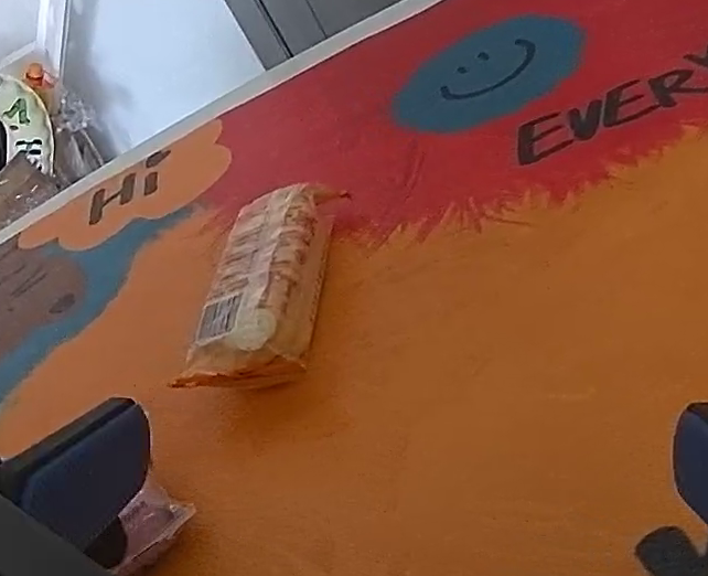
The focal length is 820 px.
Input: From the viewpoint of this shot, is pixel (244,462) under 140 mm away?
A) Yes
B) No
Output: B
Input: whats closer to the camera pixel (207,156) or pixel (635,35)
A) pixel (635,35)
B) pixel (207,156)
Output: A
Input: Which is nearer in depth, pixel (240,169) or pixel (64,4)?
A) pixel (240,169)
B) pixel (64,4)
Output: A
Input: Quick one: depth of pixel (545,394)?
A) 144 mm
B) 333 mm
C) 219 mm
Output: C
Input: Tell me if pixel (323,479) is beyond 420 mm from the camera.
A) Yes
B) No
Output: B
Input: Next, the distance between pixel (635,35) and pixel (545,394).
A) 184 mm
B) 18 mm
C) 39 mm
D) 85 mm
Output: A
